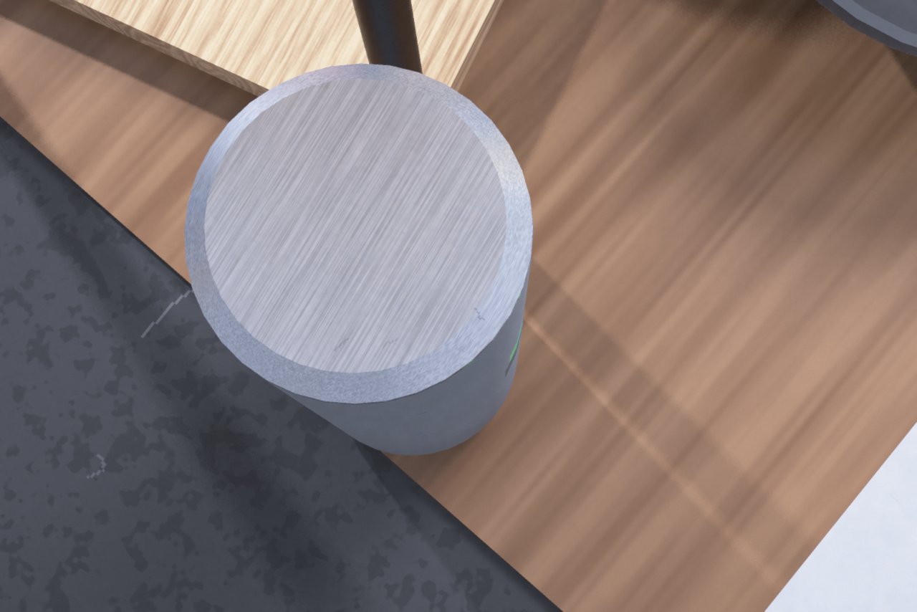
[request] What distance separates the can @ [367, 253] from the camera, in metres?
[reply] Close to 0.18 metres.
[request] What's the depth of the spot at pixel [62, 257] in this frame, in metres?
[reply] Roughly 0.32 metres.
[request] is the spot at pixel [228, 261] closer than 0.3 metres to the camera
True or false?
[reply] True.
[request] How far is the spot at pixel [472, 118] located from the can @ [367, 253], in metres?
[reply] 0.03 metres
